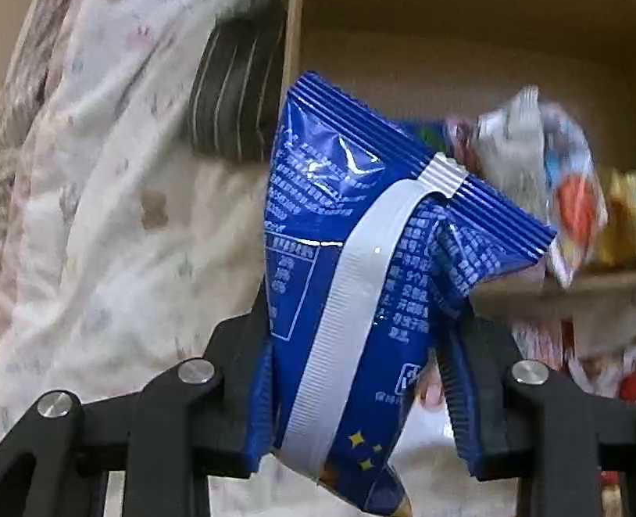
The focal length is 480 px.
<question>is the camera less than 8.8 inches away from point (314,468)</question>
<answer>Yes</answer>
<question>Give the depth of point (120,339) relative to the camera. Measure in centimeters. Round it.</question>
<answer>27 centimeters</answer>
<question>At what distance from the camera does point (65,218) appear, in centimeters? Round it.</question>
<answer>30 centimeters</answer>
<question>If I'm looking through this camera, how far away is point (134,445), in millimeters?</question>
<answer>66 millimeters</answer>
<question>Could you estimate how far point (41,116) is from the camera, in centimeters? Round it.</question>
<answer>31 centimeters</answer>
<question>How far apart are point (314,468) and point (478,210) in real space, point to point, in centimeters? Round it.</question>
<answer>6 centimeters</answer>
